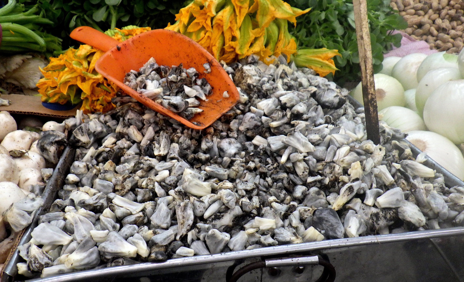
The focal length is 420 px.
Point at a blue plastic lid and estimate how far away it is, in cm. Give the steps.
Location: (58, 106)
Opposite edges: (41, 105), (76, 106)
Apparent size = √((76 − 41)² + (106 − 105)²) = 35 px
Physical size ≈ 5.8 cm
Distance = focal length × physical size ÷ apparent size = 420 × 5.8 ÷ 35 = 69.6 cm
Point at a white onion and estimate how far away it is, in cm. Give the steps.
Location: (383, 92)
Opposite edges: (353, 89), (403, 93)
Apparent size = √((403 − 353)² + (93 − 89)²) = 50 px
Physical size ≈ 9.3 cm
Distance = focal length × physical size ÷ apparent size = 420 × 9.3 ÷ 50 = 78.1 cm
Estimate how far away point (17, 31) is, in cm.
77.3
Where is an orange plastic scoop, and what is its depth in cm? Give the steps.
Location: (165, 55)
Opposite edges: (73, 30), (237, 99)
Apparent size = √((237 − 73)² + (99 − 30)²) = 178 px
Physical size ≈ 27.1 cm
Distance = focal length × physical size ÷ apparent size = 420 × 27.1 ÷ 178 = 63.9 cm
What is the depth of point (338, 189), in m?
0.52
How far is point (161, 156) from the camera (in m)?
0.56
